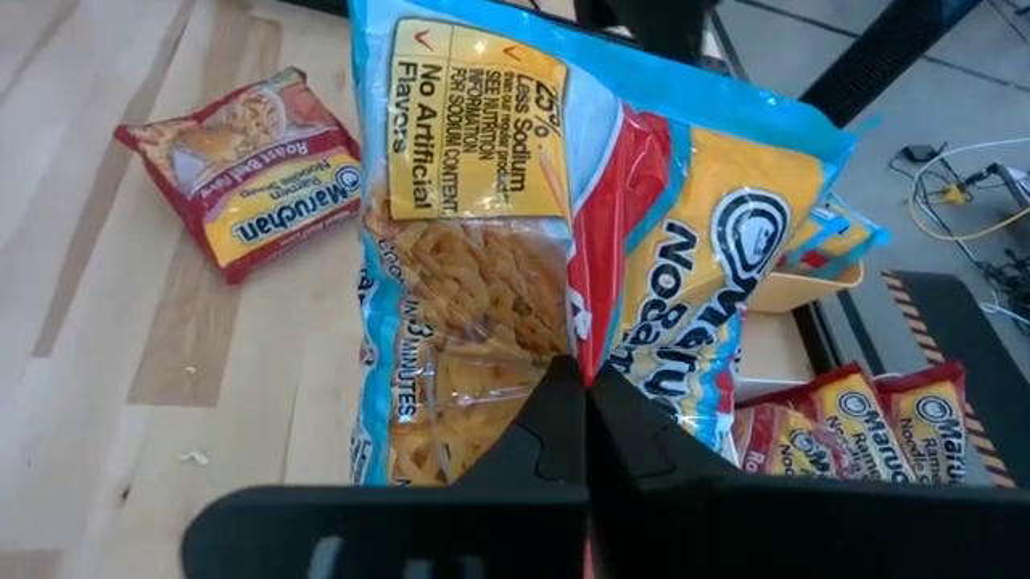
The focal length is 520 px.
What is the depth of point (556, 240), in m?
0.10
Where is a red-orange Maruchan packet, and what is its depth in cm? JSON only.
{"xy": [251, 160], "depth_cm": 36.0}
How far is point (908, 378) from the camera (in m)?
0.40
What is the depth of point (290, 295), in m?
0.36
